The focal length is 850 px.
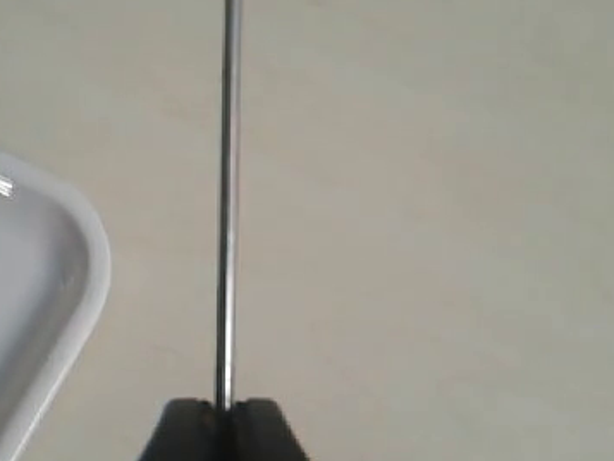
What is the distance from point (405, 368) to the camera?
23.4cm

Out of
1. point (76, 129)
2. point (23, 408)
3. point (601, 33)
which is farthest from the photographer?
point (601, 33)

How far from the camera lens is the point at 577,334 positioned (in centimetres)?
24.1

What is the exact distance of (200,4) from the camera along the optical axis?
276 millimetres

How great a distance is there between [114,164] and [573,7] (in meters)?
0.155

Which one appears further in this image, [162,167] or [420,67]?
[420,67]

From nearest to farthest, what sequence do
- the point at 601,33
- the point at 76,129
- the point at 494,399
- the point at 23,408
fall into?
the point at 23,408, the point at 494,399, the point at 76,129, the point at 601,33

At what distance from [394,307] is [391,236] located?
0.021m

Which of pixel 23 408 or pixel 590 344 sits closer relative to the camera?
pixel 23 408

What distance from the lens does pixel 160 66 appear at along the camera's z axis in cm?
26.5

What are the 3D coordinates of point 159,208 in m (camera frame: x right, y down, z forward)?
(-0.043, -0.006, 0.246)

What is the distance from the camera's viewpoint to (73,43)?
266 mm

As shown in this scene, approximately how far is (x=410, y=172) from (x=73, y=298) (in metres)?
0.105

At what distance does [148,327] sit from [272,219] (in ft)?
0.158

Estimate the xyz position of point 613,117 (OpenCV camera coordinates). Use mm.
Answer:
(92, -34, 269)

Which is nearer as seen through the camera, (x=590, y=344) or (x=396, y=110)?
(x=590, y=344)

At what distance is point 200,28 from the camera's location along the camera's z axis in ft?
0.893

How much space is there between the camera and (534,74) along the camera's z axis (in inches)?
10.75

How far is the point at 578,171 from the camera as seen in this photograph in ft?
0.855

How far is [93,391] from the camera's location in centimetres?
22.4

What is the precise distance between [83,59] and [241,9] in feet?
0.177

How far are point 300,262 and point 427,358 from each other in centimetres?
4.4

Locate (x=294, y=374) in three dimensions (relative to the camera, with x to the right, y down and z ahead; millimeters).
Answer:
(-3, 39, 231)
